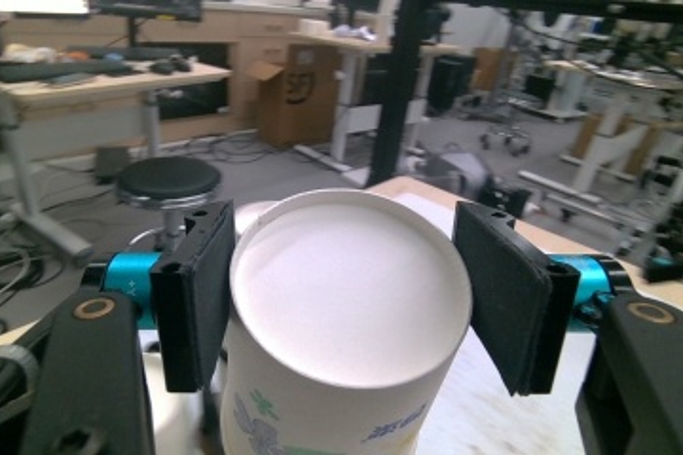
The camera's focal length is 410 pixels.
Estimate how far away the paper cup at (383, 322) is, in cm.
8.5
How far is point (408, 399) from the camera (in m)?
0.08
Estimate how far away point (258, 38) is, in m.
2.81
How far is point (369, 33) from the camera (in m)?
2.43
